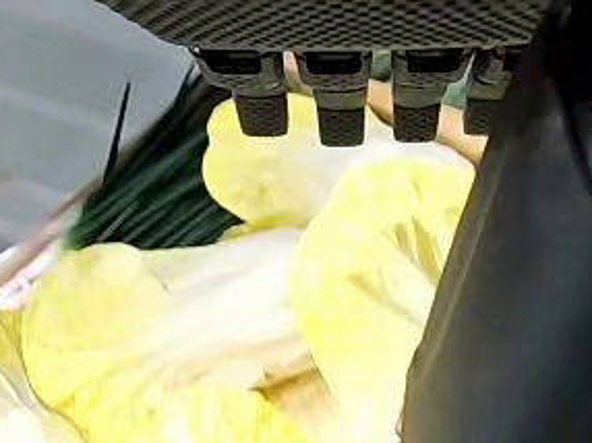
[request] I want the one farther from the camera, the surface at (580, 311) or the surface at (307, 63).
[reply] the surface at (307, 63)
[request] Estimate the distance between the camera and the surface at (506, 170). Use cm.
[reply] about 5.8 centimeters
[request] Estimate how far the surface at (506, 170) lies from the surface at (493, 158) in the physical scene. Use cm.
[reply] about 0.3 centimeters
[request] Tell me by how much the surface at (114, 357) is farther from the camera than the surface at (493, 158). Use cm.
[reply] about 28.1 centimeters
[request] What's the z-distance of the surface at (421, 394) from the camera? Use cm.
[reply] about 7.3 centimeters
